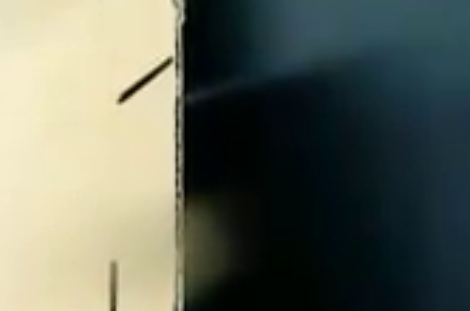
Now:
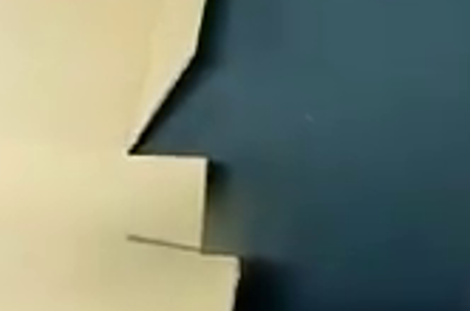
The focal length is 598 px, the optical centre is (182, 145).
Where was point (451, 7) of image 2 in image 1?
out of view
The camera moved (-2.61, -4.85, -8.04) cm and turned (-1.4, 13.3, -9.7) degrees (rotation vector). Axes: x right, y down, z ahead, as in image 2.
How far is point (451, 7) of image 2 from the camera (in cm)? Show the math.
In image 1: out of view, so can't triangulate
Estimated depth ≈ 21.0 cm
